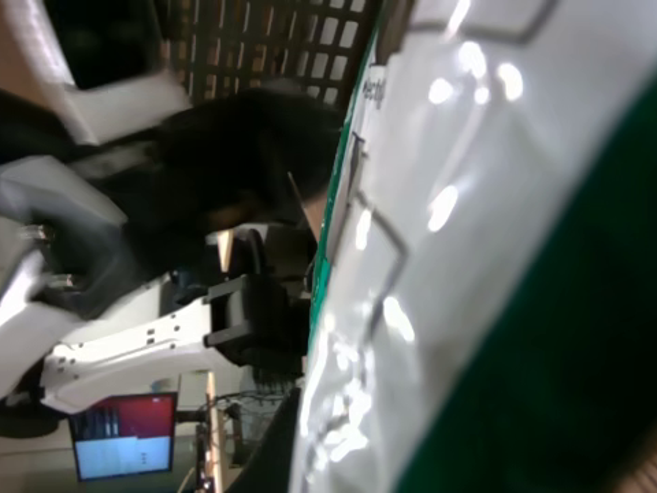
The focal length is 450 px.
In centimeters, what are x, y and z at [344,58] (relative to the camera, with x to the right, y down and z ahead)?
(1.7, -20.2, 47.6)

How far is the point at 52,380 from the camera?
439 mm

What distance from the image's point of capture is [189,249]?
0.209m

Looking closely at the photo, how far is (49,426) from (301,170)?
0.423 meters

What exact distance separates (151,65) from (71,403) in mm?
399

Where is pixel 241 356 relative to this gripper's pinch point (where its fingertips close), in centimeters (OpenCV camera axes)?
(-8.2, 7.1, 33.0)

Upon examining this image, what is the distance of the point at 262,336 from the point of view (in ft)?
1.349

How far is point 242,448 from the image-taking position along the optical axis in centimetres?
285.4

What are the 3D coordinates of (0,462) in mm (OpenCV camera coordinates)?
(-2188, 1440, 2909)

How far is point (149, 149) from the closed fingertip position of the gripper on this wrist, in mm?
160

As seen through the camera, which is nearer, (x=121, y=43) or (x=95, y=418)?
(x=121, y=43)

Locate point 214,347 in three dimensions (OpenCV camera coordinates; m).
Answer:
(-0.109, 0.096, 0.423)

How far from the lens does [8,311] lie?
340 millimetres

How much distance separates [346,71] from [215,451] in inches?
54.57

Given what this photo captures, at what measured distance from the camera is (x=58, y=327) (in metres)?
0.354

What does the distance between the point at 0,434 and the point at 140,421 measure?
1.281 meters

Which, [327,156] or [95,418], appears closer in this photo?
[327,156]

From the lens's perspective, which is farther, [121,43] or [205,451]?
[205,451]

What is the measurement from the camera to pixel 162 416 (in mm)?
1602

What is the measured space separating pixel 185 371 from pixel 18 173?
1.101 ft

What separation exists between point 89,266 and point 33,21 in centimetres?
9.7

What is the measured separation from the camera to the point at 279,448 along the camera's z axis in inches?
2.61

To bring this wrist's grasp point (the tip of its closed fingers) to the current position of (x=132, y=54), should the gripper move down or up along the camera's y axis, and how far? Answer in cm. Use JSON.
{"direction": "up", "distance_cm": 11.8}

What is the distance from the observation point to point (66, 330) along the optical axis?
0.362 metres

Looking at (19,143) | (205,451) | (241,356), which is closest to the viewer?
(19,143)

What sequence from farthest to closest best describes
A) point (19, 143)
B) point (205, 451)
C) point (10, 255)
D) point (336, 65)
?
point (10, 255), point (205, 451), point (336, 65), point (19, 143)
